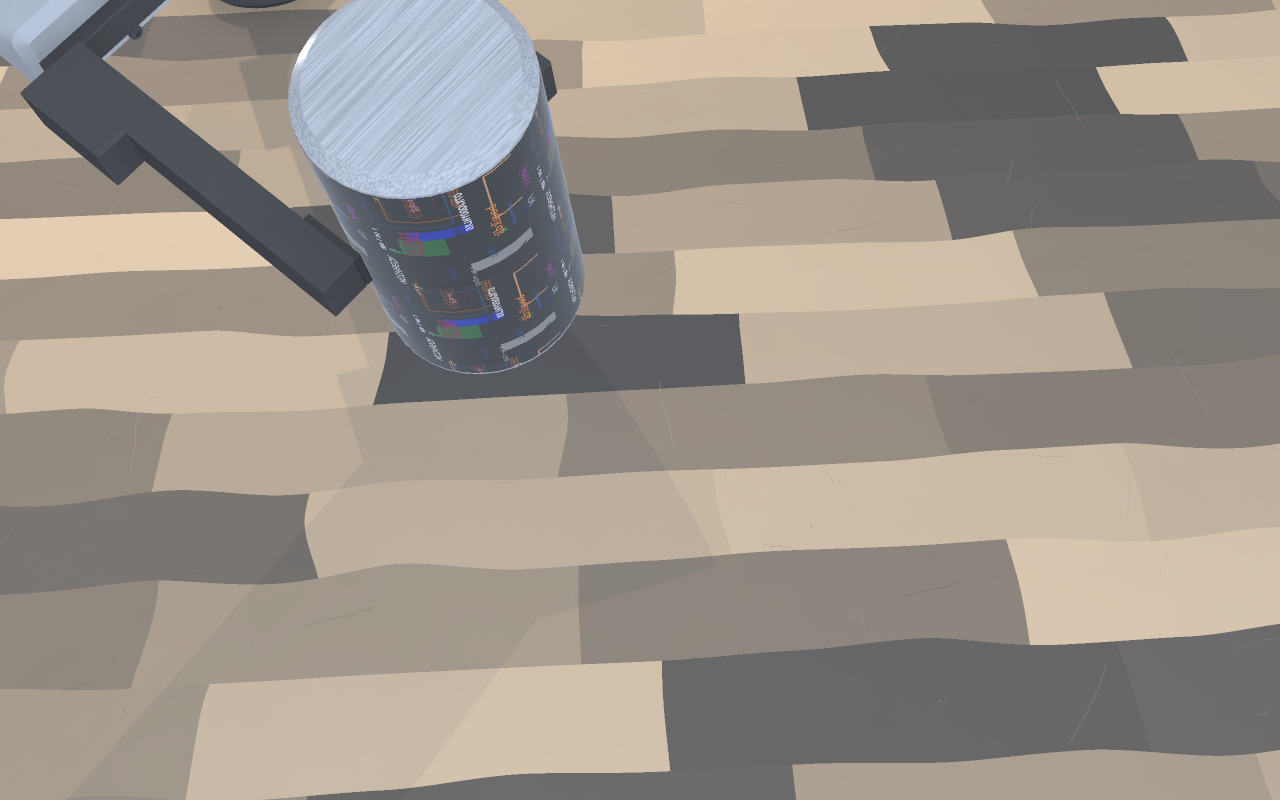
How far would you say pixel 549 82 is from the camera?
1.561 ft

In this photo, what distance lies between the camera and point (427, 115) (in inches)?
15.87

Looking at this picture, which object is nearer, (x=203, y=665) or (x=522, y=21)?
(x=203, y=665)

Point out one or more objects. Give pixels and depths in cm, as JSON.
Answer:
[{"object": "can", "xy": [444, 175], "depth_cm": 39.8}]

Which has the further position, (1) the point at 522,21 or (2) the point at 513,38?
(1) the point at 522,21

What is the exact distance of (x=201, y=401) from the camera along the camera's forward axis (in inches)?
26.63

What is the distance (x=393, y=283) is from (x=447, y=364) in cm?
5.4

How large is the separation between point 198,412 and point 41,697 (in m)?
0.149

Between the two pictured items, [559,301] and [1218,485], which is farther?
[1218,485]

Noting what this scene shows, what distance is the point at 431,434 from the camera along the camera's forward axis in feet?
2.159

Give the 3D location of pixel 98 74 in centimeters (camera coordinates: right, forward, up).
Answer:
(-16.3, 47.8, 9.8)

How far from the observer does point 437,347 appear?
0.489m

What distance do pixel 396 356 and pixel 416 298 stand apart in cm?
24.1

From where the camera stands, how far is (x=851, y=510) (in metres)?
0.621

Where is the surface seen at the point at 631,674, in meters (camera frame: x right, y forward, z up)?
(-0.003, 0.566, -0.098)

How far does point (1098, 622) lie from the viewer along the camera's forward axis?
0.578 metres

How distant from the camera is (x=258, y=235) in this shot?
454mm
